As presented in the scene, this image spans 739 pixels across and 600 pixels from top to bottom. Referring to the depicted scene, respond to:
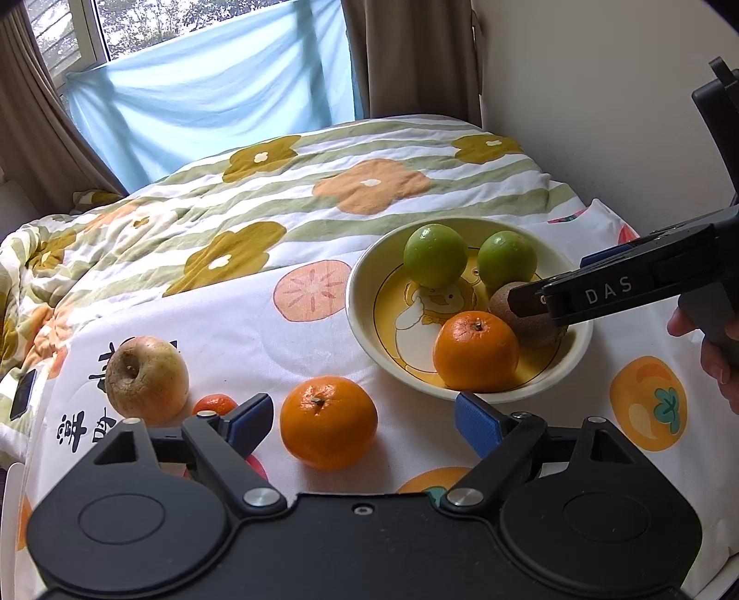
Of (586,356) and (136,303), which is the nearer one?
(586,356)

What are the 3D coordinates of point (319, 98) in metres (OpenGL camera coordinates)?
(-0.195, 0.980, -1.288)

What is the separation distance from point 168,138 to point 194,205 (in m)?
0.666

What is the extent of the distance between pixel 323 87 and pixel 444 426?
1518 millimetres

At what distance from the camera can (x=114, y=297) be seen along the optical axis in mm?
698

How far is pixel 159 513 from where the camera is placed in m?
0.049

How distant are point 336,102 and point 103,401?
1.490 metres

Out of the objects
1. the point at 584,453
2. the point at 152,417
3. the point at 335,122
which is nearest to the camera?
the point at 584,453

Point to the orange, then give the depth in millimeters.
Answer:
(329, 423), 189 millimeters

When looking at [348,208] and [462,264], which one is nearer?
[462,264]

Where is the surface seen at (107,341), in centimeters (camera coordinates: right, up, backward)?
(-29.9, -2.5, -32.1)

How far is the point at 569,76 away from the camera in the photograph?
26.05 inches

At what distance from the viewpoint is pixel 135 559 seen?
3.7 cm

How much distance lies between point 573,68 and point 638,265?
0.977 m

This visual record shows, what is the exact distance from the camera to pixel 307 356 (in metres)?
0.276

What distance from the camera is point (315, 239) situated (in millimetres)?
676

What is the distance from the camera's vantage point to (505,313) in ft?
0.774

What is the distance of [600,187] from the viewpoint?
748mm
